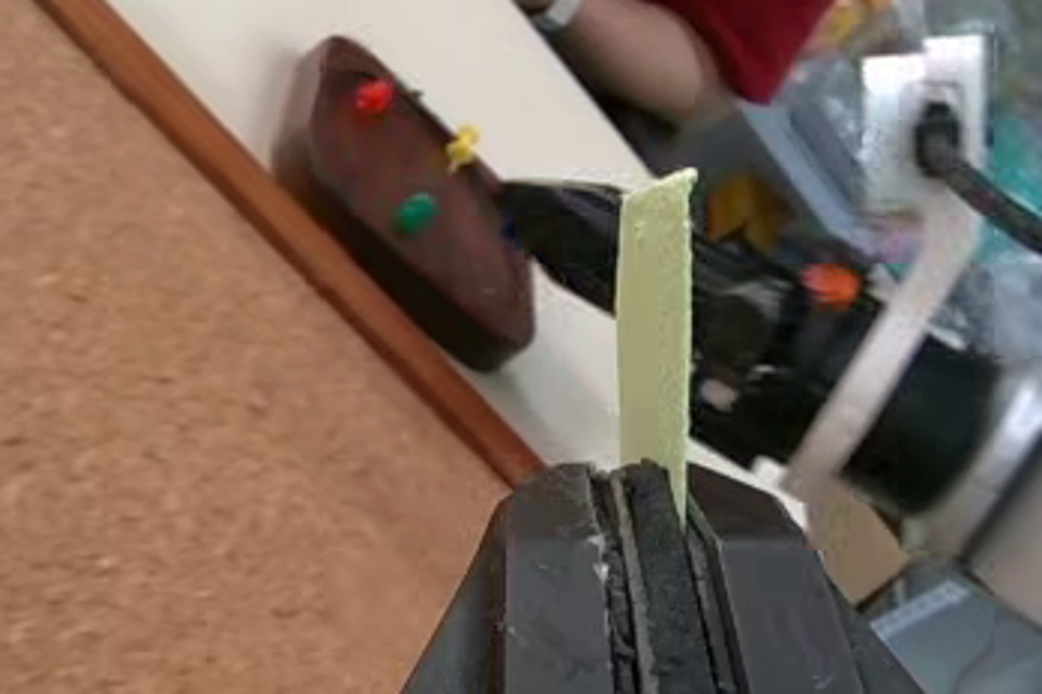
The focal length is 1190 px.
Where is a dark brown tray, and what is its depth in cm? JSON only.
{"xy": [459, 273], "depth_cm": 33.2}
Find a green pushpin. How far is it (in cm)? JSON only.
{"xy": [411, 219], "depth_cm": 31.9}
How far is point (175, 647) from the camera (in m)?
0.175
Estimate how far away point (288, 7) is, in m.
0.371
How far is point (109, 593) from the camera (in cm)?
17.1
